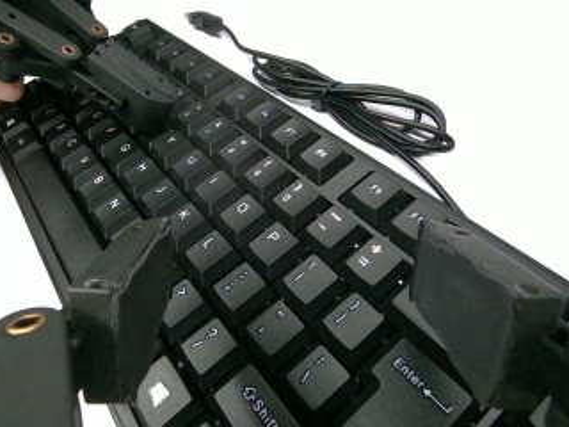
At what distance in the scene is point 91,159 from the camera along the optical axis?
181 millimetres

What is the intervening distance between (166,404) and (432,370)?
7.6cm

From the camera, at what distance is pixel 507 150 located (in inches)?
6.82

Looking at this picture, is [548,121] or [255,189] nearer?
[255,189]

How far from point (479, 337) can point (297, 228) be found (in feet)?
0.259

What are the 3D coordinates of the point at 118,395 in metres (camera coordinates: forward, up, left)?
(0.062, -0.030, 0.028)

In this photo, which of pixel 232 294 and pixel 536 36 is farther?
pixel 536 36

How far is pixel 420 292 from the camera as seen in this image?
0.090 m

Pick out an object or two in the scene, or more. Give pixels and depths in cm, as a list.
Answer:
- USB plug (201, 18): 27.3 cm

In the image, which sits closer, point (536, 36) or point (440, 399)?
point (440, 399)

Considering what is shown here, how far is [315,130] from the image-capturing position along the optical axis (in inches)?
6.77

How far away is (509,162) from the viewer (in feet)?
0.552

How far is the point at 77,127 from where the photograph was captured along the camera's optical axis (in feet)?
0.669

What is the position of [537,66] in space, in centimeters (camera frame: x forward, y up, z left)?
(20.4, 7.4, -12.7)

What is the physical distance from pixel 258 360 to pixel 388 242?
2.26 inches

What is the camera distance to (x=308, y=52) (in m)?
0.243

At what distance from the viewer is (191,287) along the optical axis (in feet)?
0.431

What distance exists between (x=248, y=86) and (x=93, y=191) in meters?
0.093
